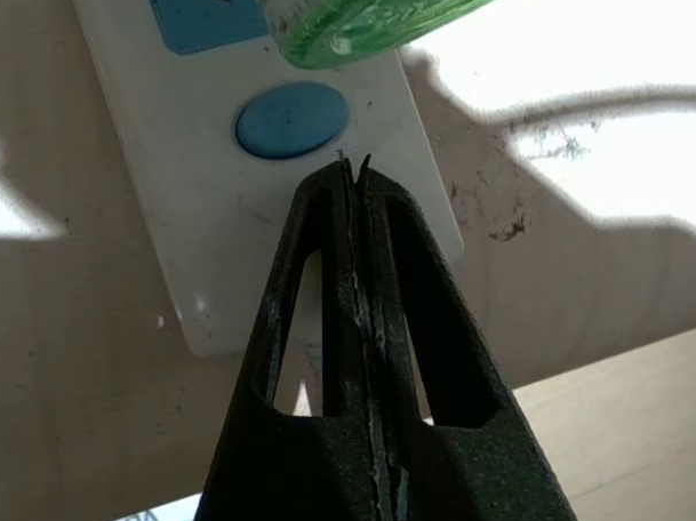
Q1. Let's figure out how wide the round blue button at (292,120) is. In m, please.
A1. ~0.015 m.

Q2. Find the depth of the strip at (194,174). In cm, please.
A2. ~14.2 cm.

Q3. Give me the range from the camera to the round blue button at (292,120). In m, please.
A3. ~0.149 m.

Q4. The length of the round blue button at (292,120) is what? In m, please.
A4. ~0.025 m.

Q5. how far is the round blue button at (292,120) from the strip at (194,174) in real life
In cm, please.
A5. ~2.3 cm.

